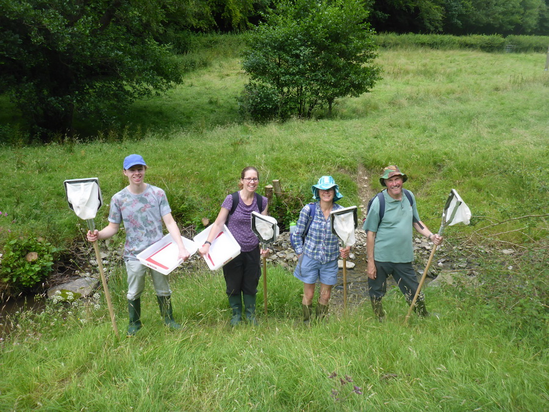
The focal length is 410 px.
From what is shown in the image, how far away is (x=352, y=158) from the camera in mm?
10484

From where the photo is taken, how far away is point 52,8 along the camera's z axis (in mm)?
11727

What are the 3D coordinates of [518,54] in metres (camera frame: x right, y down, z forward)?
(20.34, -12.68, 34.53)

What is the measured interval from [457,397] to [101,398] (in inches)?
102

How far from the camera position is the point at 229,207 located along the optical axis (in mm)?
4625

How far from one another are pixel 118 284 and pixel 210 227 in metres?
2.25

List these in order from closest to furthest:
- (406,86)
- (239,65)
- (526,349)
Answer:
(526,349), (406,86), (239,65)

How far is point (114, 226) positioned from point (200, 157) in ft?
20.5

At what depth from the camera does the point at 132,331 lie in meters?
4.24

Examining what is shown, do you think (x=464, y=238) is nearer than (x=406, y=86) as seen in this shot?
Yes

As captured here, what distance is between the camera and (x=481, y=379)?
10.1ft

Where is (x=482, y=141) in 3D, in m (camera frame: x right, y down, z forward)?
(5.56, -1.71, 11.04)

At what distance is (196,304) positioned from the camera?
517 cm

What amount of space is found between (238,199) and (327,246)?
112 cm

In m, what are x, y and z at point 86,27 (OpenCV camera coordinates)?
(-5.56, -5.26, 12.22)

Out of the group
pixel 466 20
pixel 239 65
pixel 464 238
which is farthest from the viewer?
pixel 466 20

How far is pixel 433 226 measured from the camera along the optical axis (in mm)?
8453

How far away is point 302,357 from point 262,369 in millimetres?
364

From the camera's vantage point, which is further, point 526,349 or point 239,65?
point 239,65

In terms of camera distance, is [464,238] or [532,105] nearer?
[464,238]

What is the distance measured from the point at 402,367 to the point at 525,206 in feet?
12.4

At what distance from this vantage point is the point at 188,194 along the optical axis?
28.9ft

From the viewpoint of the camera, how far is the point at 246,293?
16.0 feet
